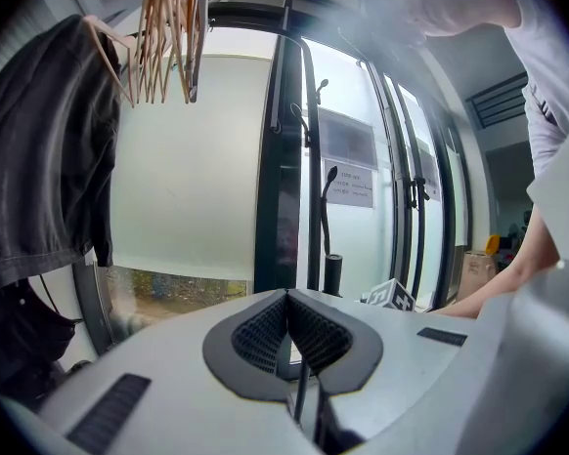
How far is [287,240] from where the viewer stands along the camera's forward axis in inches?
22.51

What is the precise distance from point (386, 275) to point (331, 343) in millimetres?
915

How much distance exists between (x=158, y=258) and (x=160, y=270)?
55 mm

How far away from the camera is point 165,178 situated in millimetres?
480

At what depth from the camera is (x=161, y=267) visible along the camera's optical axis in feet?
1.61

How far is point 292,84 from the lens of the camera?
557 millimetres

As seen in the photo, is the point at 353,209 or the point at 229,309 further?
the point at 353,209

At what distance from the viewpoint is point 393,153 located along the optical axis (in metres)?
0.69

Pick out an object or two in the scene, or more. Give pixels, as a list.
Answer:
- dark jacket [38,186]

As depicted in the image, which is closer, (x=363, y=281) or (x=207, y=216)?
(x=207, y=216)

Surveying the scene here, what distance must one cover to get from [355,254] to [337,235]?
14.3 cm

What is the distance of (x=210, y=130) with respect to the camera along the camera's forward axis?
0.51 m

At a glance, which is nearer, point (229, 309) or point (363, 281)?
point (229, 309)

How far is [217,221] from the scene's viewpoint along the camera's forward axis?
53.2 cm

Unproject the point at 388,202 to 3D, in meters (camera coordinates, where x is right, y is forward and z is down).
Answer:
(0.594, 0.732, -0.136)

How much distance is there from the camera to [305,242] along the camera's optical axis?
0.61m

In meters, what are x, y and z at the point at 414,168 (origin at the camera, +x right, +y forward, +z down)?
(0.858, 0.742, -0.379)

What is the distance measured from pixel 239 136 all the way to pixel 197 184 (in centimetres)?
26.1
